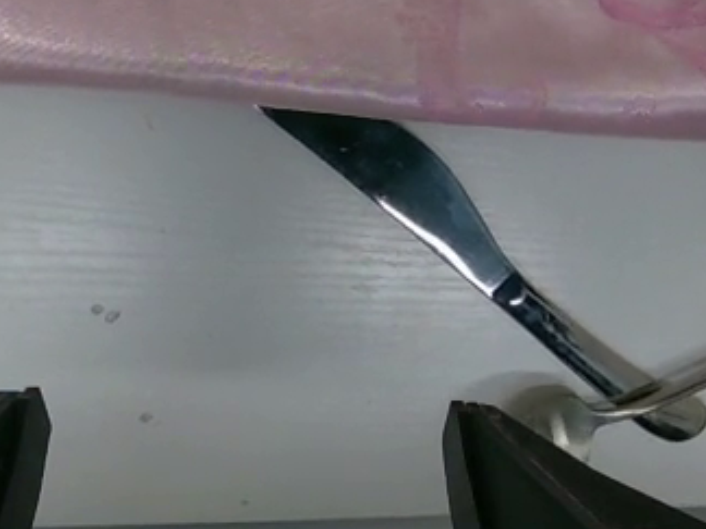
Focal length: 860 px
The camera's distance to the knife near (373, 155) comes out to ten inches.
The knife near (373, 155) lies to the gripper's right.
